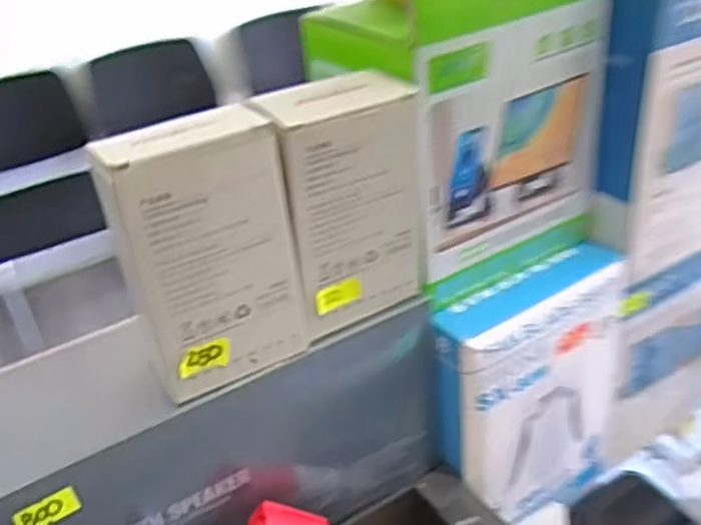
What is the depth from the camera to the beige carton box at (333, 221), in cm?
29.9
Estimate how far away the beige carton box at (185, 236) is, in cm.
27.5
